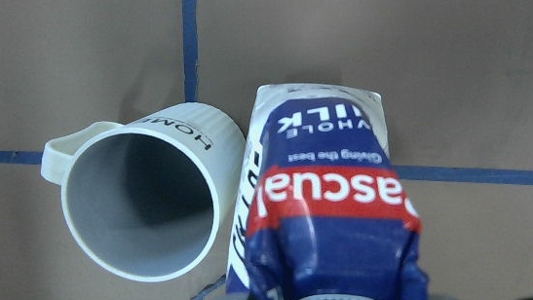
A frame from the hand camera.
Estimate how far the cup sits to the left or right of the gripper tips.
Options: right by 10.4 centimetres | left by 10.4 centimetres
left by 10.4 centimetres
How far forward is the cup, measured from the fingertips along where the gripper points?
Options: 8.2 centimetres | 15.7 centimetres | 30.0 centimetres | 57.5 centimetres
15.7 centimetres
